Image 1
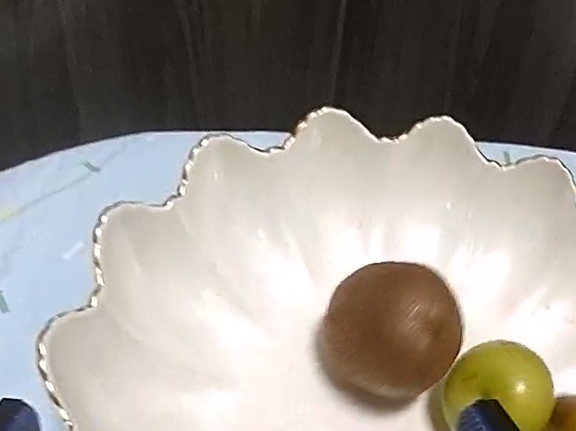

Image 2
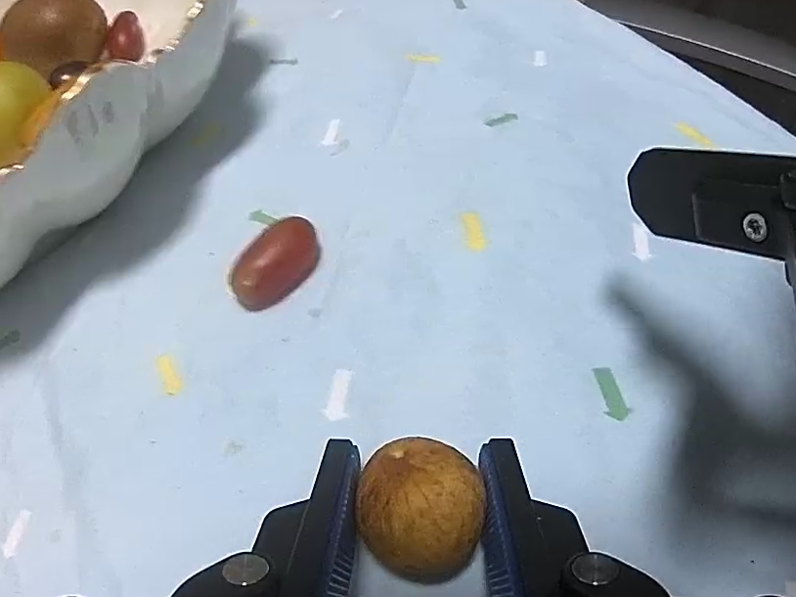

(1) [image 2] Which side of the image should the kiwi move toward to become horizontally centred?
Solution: Right.
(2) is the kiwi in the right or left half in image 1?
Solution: Right.
